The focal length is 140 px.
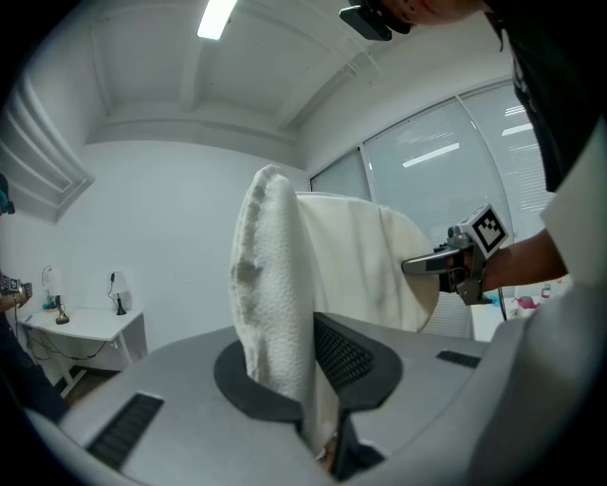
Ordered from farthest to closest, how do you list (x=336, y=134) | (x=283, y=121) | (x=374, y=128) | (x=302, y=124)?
(x=302, y=124)
(x=283, y=121)
(x=336, y=134)
(x=374, y=128)

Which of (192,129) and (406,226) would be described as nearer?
(406,226)

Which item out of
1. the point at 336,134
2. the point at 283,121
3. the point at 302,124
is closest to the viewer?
the point at 336,134

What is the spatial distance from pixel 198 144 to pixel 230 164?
0.492 metres

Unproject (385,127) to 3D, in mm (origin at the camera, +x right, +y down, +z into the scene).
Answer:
(888, -1256, 1184)

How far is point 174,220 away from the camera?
114.7cm

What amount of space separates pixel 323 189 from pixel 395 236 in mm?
1910

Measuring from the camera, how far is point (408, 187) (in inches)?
43.99

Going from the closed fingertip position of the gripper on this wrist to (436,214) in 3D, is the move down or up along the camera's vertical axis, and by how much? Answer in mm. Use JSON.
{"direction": "up", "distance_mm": 288}

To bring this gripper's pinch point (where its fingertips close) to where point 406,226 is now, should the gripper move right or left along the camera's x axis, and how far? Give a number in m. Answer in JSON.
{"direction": "right", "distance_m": 0.182}

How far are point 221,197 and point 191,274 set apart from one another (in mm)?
888

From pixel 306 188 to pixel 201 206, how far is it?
1.498 m

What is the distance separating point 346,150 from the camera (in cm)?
160.2

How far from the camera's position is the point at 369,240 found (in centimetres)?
20.1

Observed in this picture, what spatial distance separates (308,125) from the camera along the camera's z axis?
2.219m

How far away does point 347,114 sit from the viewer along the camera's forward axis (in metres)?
1.577

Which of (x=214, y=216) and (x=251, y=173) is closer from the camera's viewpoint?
(x=214, y=216)

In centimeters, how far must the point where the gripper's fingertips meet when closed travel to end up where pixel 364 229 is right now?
14.5

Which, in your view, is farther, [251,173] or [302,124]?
[302,124]

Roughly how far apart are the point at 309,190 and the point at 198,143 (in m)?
1.758

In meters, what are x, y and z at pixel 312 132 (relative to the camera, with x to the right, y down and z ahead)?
(0.151, -1.937, 2.143)

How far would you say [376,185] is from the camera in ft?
4.497

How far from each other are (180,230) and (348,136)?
89.93 inches

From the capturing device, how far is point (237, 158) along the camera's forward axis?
1.594 m

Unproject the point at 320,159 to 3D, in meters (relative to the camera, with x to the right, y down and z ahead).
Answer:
(0.249, -1.276, 2.014)

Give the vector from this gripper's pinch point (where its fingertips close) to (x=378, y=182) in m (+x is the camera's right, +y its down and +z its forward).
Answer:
(0.783, -0.689, 1.236)

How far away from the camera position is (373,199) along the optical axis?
4.539 feet
